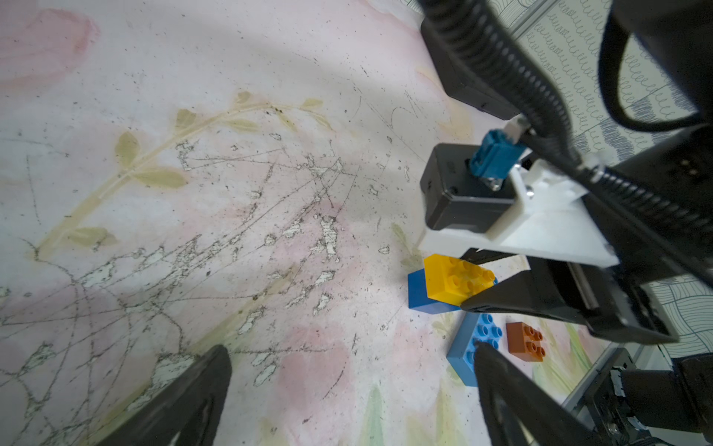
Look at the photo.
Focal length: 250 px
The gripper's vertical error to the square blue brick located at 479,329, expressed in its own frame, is 12 cm down.
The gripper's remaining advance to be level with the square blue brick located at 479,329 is 11 cm.
